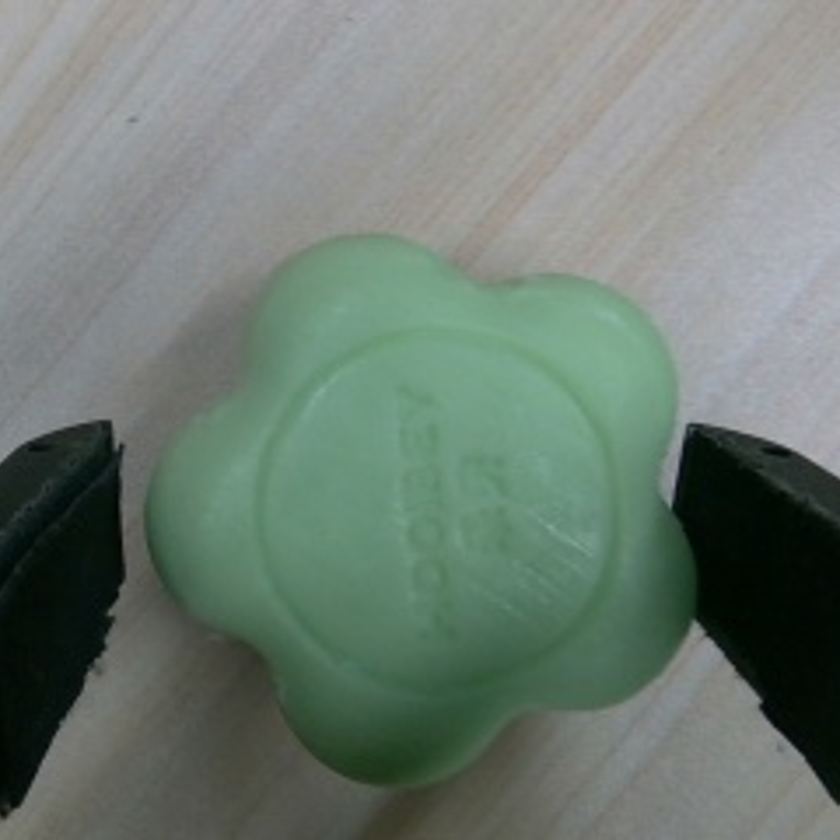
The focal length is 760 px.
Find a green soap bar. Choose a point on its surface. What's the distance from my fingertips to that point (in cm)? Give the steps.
Where the fingertips would meet: pixel (394, 470), depth ≈ 11.4 cm
Green soap bar: pixel (414, 530), depth ≈ 8.1 cm
Forward = object depth - fingertip depth = 8.1 - 11.4 = -3.3 cm
Right of the fingertips ≈ -0.1 cm
Down from the fingertips ≈ 0.4 cm
Total distance = √(forward² + right² + down²) = √((-3.3)² + (-0.1)² + 0.4²) = 3.3 cm
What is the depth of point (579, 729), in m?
0.116
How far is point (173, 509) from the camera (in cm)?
8.4
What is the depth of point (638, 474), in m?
0.083
